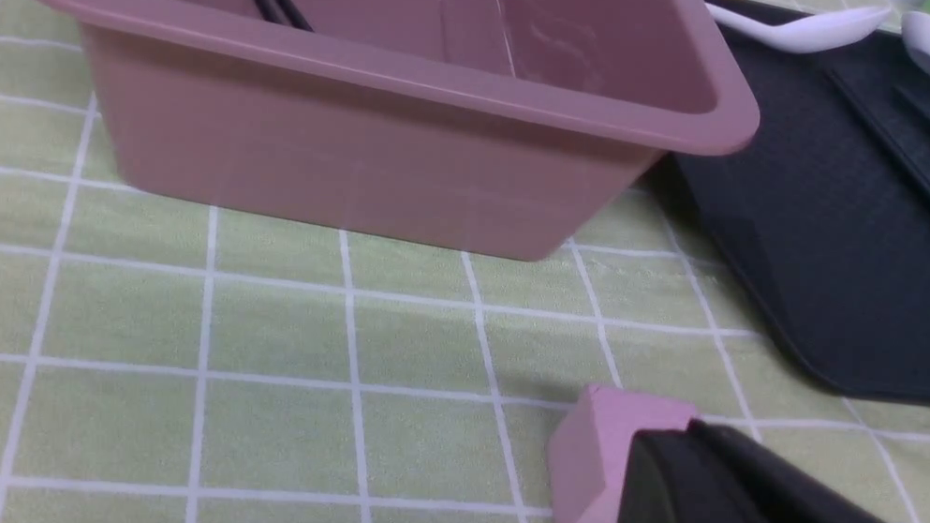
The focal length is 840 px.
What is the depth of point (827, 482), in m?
0.28
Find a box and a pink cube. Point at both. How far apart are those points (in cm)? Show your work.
Box: at (359, 150), depth ≈ 26.5 cm
Pink cube: at (597, 471), depth ≈ 22.6 cm
Offset in the image plane ≈ 11.2 cm
Depth offset = 26.5 − 22.6 = 3.9 cm
Straight-line distance = √(offset in the image plane² + depth offset²) = √(11.2² + 3.9²) = 11.9 cm
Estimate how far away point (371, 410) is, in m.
0.26
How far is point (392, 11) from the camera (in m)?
0.43
